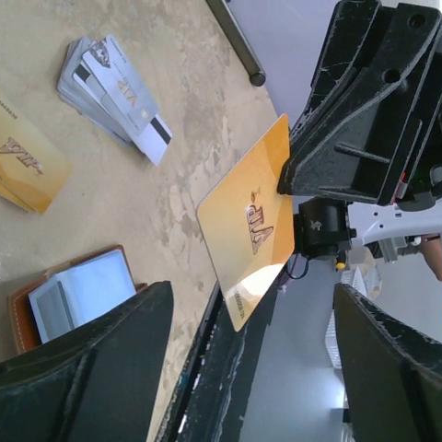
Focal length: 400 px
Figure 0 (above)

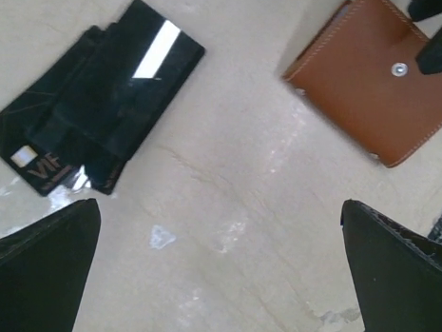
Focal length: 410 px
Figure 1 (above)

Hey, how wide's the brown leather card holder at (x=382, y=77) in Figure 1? Approx. 0.104 metres
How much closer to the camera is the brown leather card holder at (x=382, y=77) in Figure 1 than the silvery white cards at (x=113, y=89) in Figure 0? 0.107 metres
